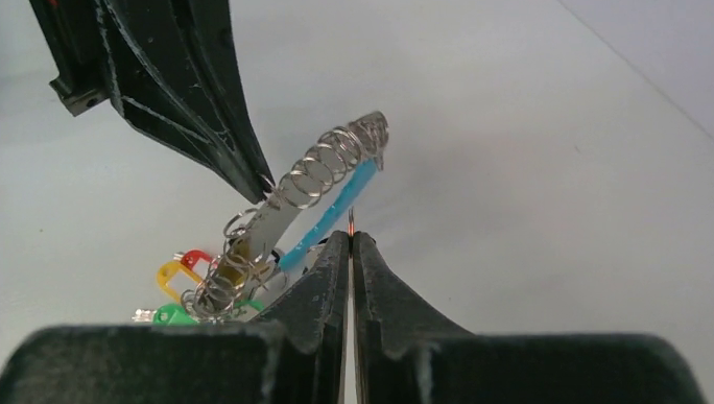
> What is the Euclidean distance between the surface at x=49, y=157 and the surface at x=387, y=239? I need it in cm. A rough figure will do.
29cm
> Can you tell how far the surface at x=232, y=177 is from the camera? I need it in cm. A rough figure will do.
22cm
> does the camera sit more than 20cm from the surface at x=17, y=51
yes
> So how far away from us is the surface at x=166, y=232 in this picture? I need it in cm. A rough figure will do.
35cm
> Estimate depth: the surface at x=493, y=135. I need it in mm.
458mm
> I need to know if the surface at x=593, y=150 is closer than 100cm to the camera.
yes
